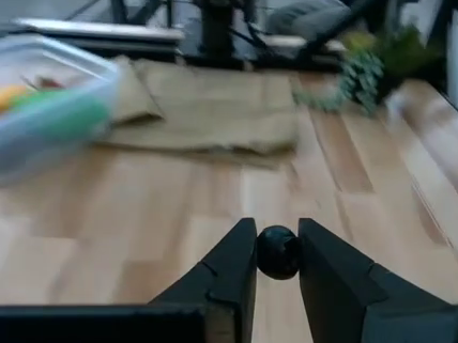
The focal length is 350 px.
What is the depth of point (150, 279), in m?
0.245
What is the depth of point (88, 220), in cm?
28.5
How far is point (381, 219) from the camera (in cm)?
31.0
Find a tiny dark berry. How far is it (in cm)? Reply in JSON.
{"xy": [277, 252], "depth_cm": 9.7}
